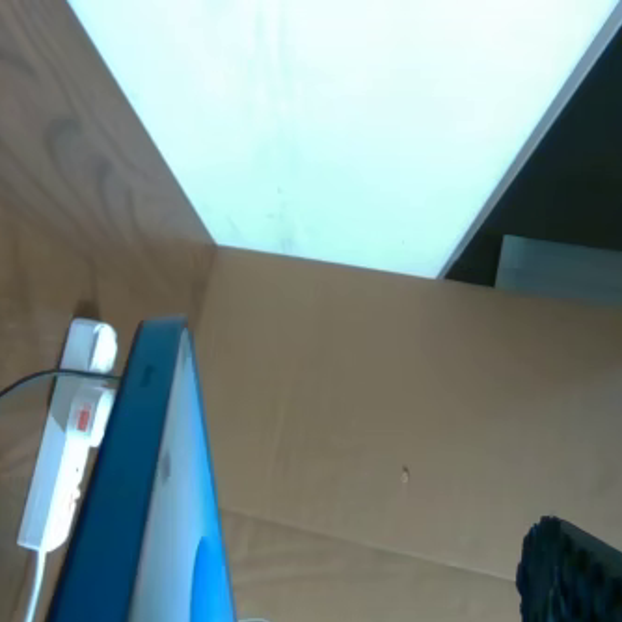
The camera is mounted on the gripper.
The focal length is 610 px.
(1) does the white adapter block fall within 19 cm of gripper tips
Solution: Nope.
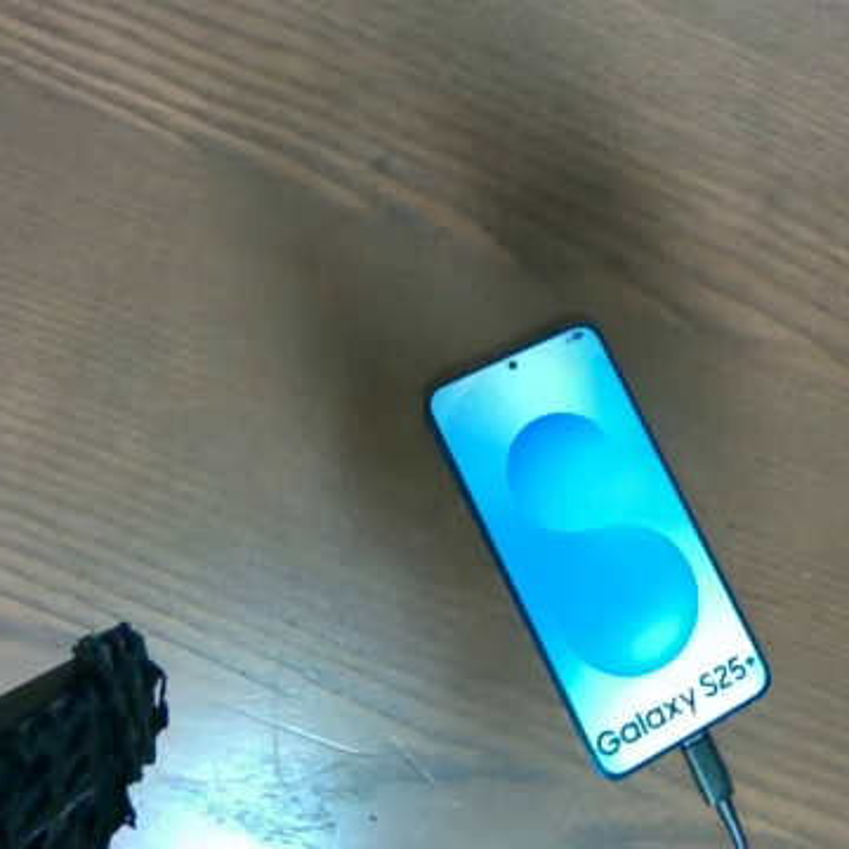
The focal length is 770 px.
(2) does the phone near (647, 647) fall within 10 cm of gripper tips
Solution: Nope.
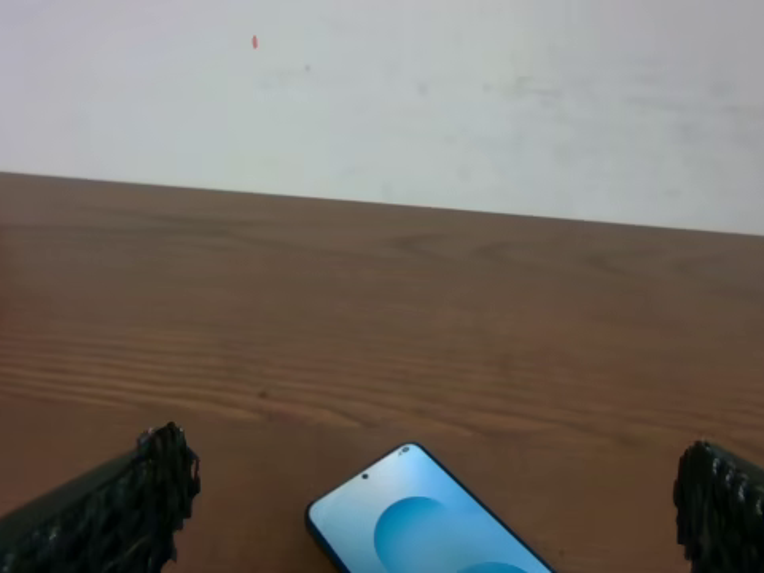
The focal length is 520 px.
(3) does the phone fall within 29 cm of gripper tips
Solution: Yep.
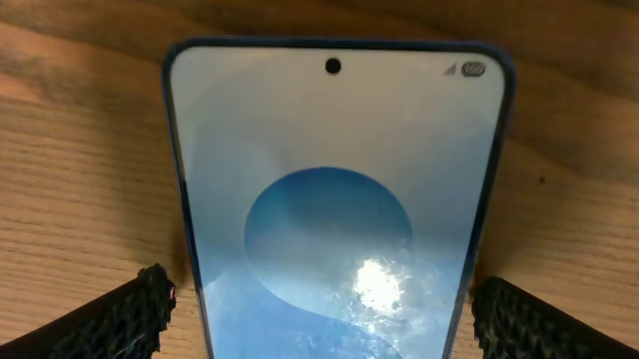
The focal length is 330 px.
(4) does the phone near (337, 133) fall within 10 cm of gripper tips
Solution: Yep.
